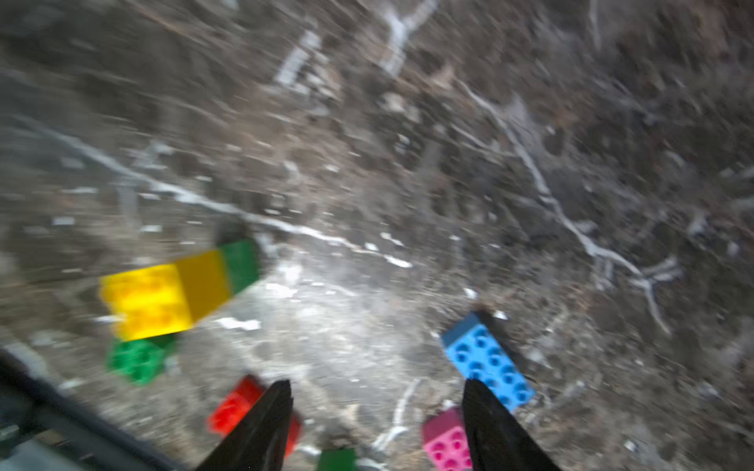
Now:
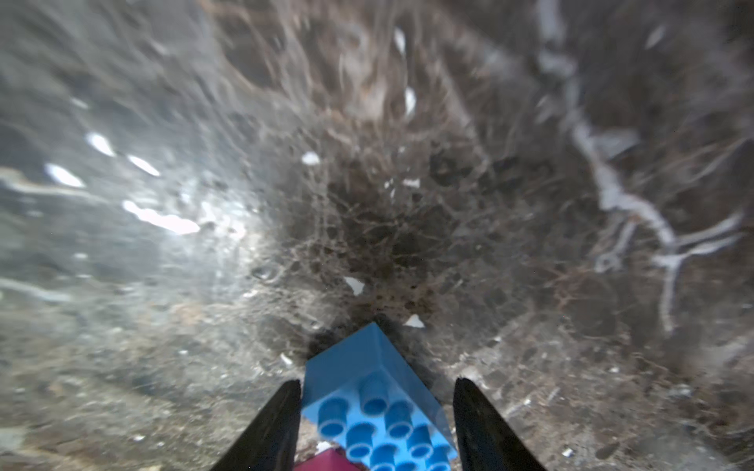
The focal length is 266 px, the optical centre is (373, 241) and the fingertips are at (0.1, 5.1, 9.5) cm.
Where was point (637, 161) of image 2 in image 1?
[599, 233]
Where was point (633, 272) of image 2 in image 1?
[622, 290]
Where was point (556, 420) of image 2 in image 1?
[609, 406]
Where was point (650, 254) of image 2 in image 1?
[628, 279]
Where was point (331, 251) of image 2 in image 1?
[460, 275]
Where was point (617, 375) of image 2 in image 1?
[644, 368]
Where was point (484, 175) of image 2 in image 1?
[525, 241]
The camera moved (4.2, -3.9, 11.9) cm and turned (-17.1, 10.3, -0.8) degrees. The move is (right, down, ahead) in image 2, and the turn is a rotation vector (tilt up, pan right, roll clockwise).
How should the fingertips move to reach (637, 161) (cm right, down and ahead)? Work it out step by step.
Match in image 1: (599, 233)
Lens distortion: small
Corrected for the turn = (599, 233) rotated by (17.1, -10.3, 0.8) degrees = (536, 159)
Disparity in x = 536 - 637 = -101 px
Pixels from centre = 536 - 373 = 163 px
Depth = (focal length × move right - pixels from centre × move ahead) / disparity = (266 × 4.2 - 163 × 11.9) / (-101) = (1117.2 - 1939.7) / (-101) = -822.5 / (-101) = 8.1 cm
Right of the camera = (x - centre x) × depth / focal length = (637 - 373) × 8.1 / 266 = 8.0 cm
Down from the camera = (y - centre y) × depth / focal length = (161 - 241) × 8.1 / 266 = -2.4 cm
From the fingertips = (right, down, depth) - fingertips = (8.0, -2.4, 8.1) - (0.1, 5.1, 9.5) = (7.9, -7.5, -1.4) cm
Would the fingertips close on that exact spot? no
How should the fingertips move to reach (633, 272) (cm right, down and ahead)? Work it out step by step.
Match in image 1: (622, 290)
Lens distortion: small
Corrected for the turn = (622, 290) rotated by (17.1, -10.3, 0.8) degrees = (543, 211)
Disparity in x = 543 - 633 = -90 px
Pixels from centre = 543 - 373 = 170 px
Depth = (focal length × move right - pixels from centre × move ahead) / disparity = (266 × 4.2 - 170 × 11.9) / (-90) = (1117.2 - 2023) / (-90) = -905.8 / (-90) = 10.1 cm
Right of the camera = (x - centre x) × depth / focal length = (633 - 373) × 10.1 / 266 = 9.9 cm
Down from the camera = (y - centre y) × depth / focal length = (272 - 241) × 10.1 / 266 = 1.2 cm
From the fingertips = (right, down, depth) - fingertips = (9.9, 1.2, 10.1) - (0.1, 5.1, 9.5) = (9.8, -3.9, 0.6) cm
Would the fingertips close on that exact spot? no
